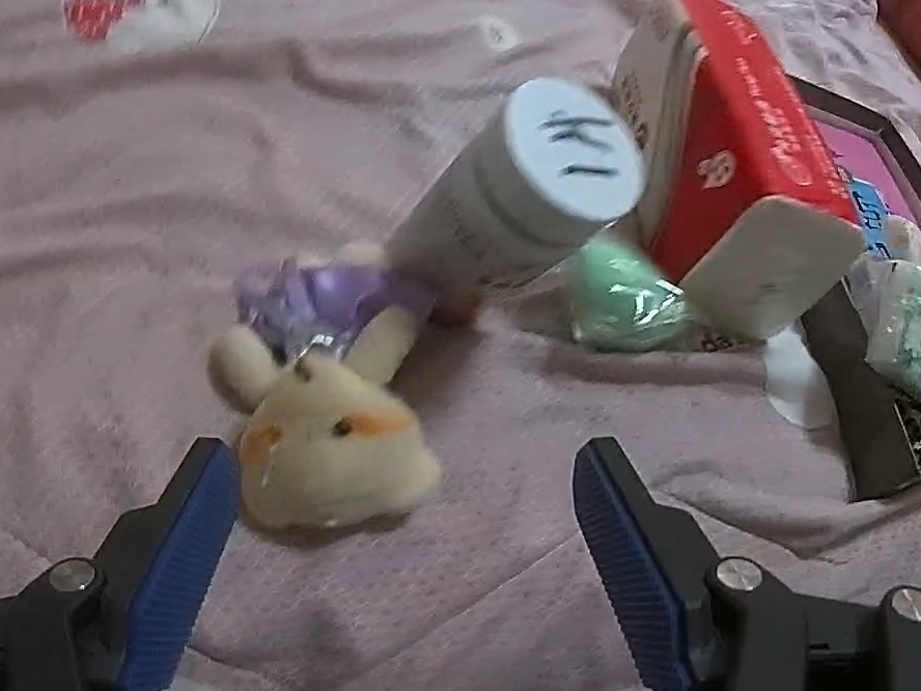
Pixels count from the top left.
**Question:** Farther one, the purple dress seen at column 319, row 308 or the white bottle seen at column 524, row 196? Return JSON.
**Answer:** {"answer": "purple dress"}

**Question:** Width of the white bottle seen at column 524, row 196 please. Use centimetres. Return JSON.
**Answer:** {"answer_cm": 4.5}

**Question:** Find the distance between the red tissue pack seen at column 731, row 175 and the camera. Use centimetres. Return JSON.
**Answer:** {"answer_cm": 23.2}

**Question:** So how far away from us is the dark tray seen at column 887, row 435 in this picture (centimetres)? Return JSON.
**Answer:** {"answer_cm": 23.6}

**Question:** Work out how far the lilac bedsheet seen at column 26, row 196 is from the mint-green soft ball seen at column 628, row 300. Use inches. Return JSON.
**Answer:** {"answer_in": 9.4}

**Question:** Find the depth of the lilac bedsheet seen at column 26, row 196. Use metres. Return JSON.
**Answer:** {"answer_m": 0.218}

